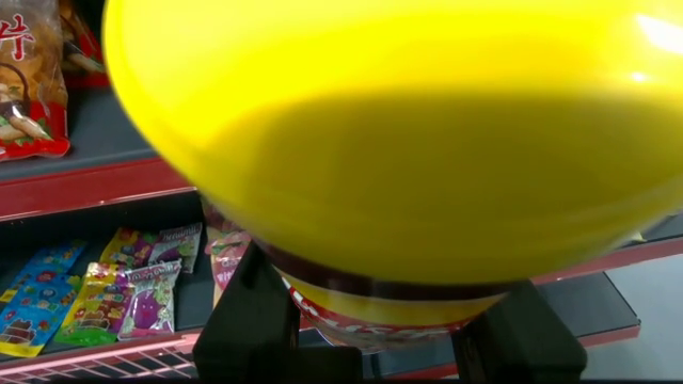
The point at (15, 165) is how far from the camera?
34.3 centimeters

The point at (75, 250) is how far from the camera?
77.7 centimeters

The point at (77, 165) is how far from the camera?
34.1 centimeters

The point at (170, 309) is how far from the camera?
64.6 centimeters

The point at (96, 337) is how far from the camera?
64.1 centimeters

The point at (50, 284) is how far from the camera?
72.1 centimeters

